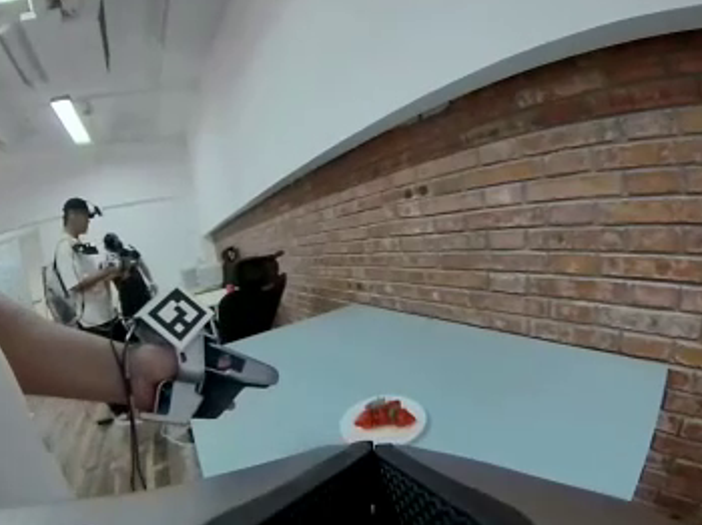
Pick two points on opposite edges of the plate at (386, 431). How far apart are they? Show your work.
True size ~ 15.4 cm
Edge pixels: (341, 419), (426, 419)
Apparent size = 426 - 341 = 85 px
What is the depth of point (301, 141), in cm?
126.4
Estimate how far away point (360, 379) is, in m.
0.709
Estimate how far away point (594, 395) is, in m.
0.480
